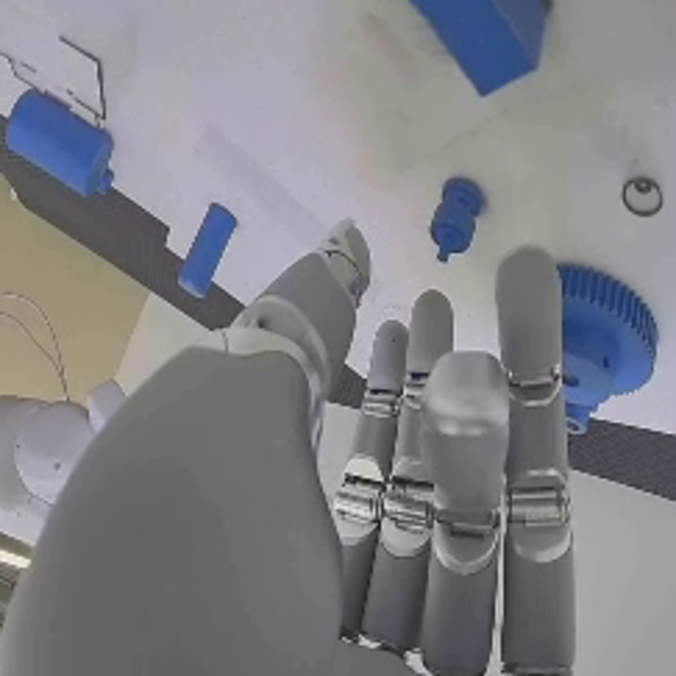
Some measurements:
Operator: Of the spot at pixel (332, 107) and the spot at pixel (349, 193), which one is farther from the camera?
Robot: spot at pixel (349, 193)
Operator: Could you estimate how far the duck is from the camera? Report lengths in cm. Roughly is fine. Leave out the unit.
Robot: not in view
